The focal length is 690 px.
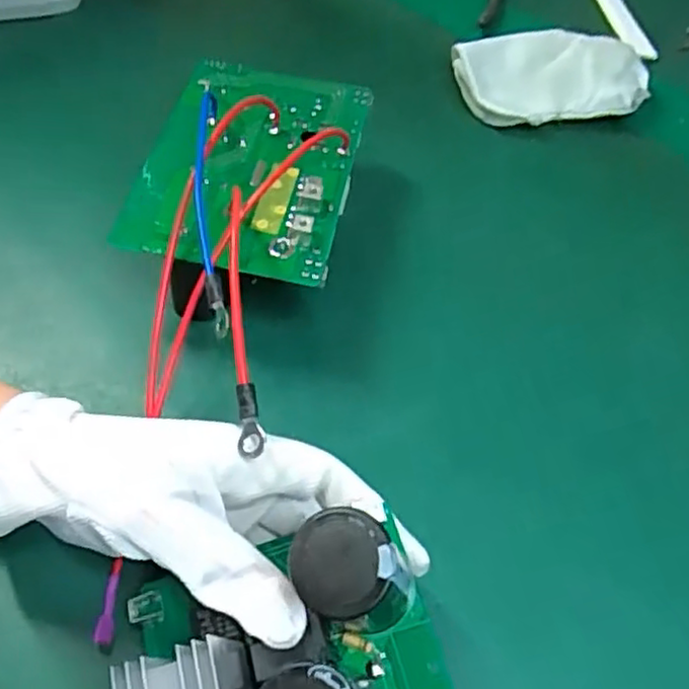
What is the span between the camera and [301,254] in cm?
34.5

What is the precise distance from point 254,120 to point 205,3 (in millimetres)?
268

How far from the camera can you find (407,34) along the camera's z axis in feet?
1.900

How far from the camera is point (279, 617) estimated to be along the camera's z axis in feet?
0.782

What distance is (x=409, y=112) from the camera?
1.676 ft

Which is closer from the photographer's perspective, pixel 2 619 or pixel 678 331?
pixel 2 619

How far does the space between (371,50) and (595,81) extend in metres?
0.182

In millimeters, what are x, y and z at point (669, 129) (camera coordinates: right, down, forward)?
(228, -152, 499)

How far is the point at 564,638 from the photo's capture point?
0.312 metres

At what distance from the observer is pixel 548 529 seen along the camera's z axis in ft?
1.100

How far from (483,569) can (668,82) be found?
411mm

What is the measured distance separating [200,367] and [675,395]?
0.832 feet

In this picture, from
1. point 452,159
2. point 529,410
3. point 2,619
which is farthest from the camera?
point 452,159

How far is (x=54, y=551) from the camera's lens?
0.299 m

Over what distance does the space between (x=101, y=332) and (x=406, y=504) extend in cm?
23.9

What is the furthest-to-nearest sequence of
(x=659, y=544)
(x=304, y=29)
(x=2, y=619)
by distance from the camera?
(x=304, y=29) > (x=659, y=544) > (x=2, y=619)

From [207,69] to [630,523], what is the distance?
0.345 metres

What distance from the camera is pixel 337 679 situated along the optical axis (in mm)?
206

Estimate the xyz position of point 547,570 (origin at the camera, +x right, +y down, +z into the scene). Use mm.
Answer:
(93, 104, 325)

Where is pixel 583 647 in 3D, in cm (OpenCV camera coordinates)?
(10.3, 13.2, 31.0)

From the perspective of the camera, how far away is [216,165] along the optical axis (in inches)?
14.76

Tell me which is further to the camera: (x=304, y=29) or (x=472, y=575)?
(x=304, y=29)

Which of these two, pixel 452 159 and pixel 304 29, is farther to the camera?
pixel 304 29
